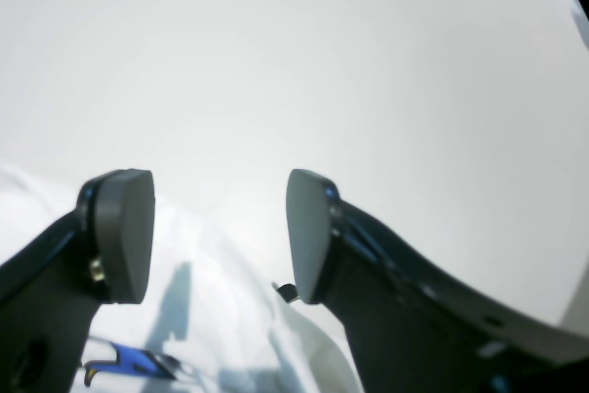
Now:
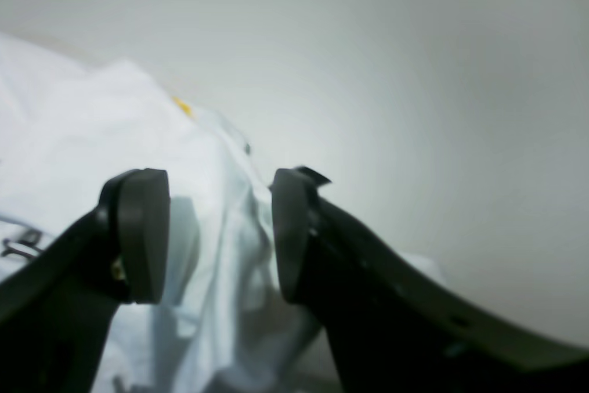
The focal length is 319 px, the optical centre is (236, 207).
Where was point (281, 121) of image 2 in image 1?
[273, 234]
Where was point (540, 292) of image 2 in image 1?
hidden
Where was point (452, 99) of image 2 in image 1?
[386, 220]
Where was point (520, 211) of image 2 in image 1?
hidden
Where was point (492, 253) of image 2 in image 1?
hidden
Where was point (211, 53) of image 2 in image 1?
[218, 182]
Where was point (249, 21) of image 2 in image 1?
[245, 160]
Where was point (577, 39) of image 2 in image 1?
[454, 182]
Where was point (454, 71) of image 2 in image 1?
[384, 201]
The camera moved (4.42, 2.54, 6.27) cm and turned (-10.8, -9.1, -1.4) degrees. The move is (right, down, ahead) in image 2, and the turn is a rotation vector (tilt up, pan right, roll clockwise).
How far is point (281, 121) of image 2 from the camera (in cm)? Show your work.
Same point in image 1: (273, 234)
Lens distortion: small
Corrected for the turn = (273, 234) rotated by (10.8, 9.1, 1.4) degrees = (326, 175)
Shift in y = 175 - 121 = 54 px
Pixels from centre = 175 - 207 = -32 px
Depth = (focal length * move down - pixels from centre * move ahead) / shift = (319 * 2.54 - (-32) * 6.27) / 54 = (810.26 - (-200.64)) / 54 = 1010.9 / 54 = 18.7 cm
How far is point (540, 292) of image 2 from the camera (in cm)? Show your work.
Same point in image 1: hidden, so can't triangulate
Depth by eye: about 14.6 cm
